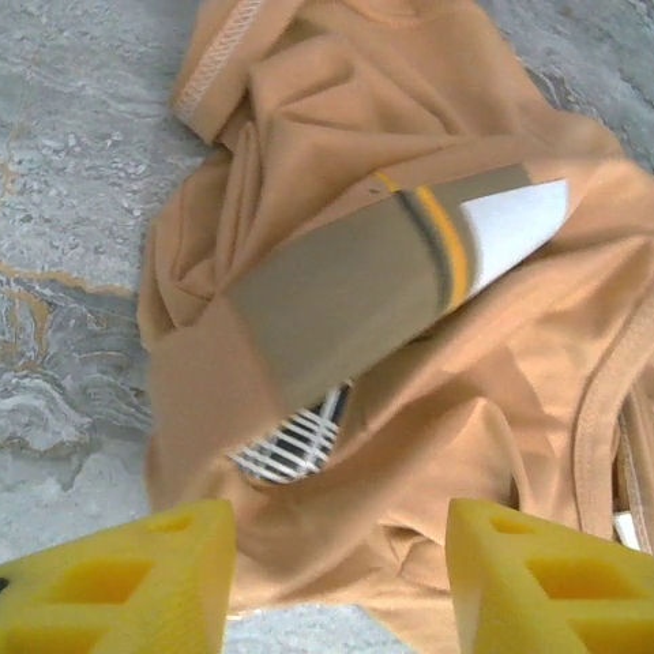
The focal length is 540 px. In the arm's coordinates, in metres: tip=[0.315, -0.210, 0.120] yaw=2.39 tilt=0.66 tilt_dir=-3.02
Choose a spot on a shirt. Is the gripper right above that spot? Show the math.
Shirt: pixel (462, 369)
Spot straight below the gripper: (244, 466)
Error right in the picture: about 0.072 m
Error up in the picture: about 0.025 m
Picture right, in the arm's axes = (cos(yaw), sin(yaw)) = (cos(2.39), sin(2.39)) = (-0.731, 0.683)
Picture up, in the arm's axes = (-sin(yaw), cos(yaw)) = (-0.683, -0.731)
Move = error right * picture right + error up * picture up = 0.072 * (-0.731, 0.683) + 0.025 * (-0.683, -0.731) = (-0.070, 0.031) m
Target = tip + move = (0.315, -0.210) + (-0.070, 0.031) = (0.245, -0.179) m
Distance to move = sqrt((-0.070)^2 + 0.031^2) = 0.077 m
Lined up (within 0.02 m)? 0.077 >= 0.02, so no
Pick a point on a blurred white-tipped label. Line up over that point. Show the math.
Blurred white-tipped label: pixel (510, 225)
Spot straight below the gripper: (244, 466)
Error right in the picture: about 0.064 m
Error up in the picture: about 0.066 m
Picture right, in the arm's axes = (cos(yaw), sin(yaw)) = (cos(2.39), sin(2.39)) = (-0.731, 0.683)
Picture up, in the arm's axes = (-sin(yaw), cos(yaw)) = (-0.683, -0.731)
Move = error right * picture right + error up * picture up = 0.064 * (-0.731, 0.683) + 0.066 * (-0.683, -0.731) = (-0.092, -0.005) m
Target = tip + move = (0.315, -0.210) + (-0.092, -0.005) = (0.223, -0.215) m
Distance to move = sqrt((-0.092)^2 + (-0.005)^2) = 0.092 m
Lined up before moving (within 0.02 m)? 0.092 >= 0.02, so no
